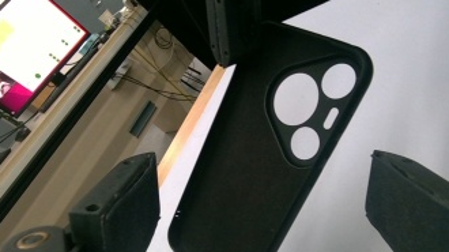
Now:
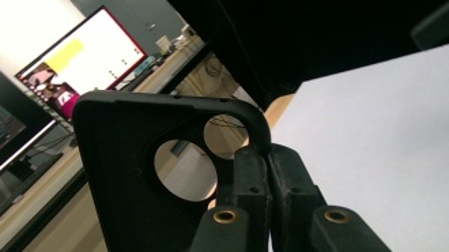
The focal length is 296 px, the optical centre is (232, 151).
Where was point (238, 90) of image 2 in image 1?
[194, 61]
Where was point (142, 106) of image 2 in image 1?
moved
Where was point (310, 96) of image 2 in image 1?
hidden
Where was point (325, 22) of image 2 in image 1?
out of view
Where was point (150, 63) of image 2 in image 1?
[94, 41]
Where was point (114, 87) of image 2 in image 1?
[59, 71]
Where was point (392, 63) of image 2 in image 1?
[327, 5]
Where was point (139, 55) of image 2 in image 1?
[80, 33]
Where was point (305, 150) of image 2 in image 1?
hidden
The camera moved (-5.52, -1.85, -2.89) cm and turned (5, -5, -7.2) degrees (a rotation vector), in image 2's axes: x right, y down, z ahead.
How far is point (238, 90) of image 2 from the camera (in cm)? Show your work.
Match in image 1: (194, 61)
Lens distortion: small
Without the rotation = (194, 61) rotated by (-5, 5, 7.2) degrees = (230, 87)
Disparity in x = 230 - 238 = -8 px, too small to triangulate
Depth by eye ≈ 191.8 cm
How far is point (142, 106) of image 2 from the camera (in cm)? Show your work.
Match in image 1: it moved, so can't triangulate
Depth by eye ≈ 11.9 cm
